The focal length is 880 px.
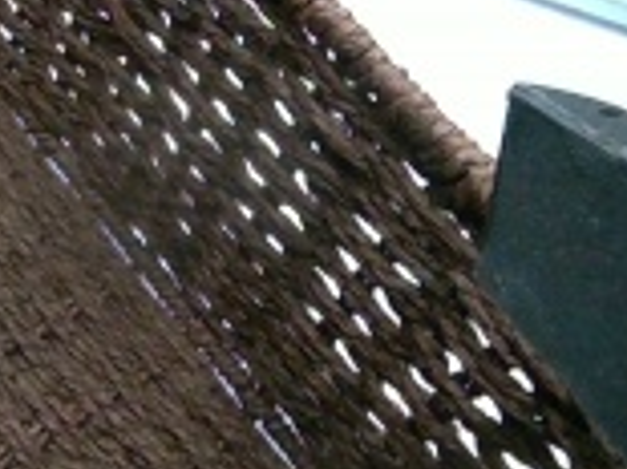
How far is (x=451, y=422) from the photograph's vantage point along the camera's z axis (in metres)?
0.18

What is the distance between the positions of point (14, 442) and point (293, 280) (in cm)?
8.1

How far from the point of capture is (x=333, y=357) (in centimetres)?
19.9

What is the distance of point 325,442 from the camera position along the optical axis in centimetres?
21.9

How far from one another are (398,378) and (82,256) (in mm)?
103

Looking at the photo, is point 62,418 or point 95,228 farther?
point 95,228

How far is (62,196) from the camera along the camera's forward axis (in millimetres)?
250

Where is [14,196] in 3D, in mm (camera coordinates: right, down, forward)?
(-87, -11, 244)

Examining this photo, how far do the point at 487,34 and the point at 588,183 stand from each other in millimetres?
274

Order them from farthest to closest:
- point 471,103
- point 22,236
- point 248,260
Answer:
point 471,103 > point 22,236 > point 248,260

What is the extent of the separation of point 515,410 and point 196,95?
3.69 inches

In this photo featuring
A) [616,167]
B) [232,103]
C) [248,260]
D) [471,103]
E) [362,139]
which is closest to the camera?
[616,167]

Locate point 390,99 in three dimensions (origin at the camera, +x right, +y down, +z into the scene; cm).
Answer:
(1.3, -2.4, 15.7)

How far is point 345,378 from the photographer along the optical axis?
19.9 centimetres

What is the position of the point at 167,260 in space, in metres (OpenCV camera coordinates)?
(-0.041, 0.007, 0.239)

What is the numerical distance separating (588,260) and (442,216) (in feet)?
0.19

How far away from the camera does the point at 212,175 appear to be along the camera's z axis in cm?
20.5

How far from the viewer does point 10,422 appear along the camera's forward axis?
0.693ft

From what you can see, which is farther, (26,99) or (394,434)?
(26,99)

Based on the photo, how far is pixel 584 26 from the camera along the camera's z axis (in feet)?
1.27

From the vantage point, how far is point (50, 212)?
0.25 m

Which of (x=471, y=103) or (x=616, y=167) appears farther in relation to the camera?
(x=471, y=103)

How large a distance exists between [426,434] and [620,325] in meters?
0.10
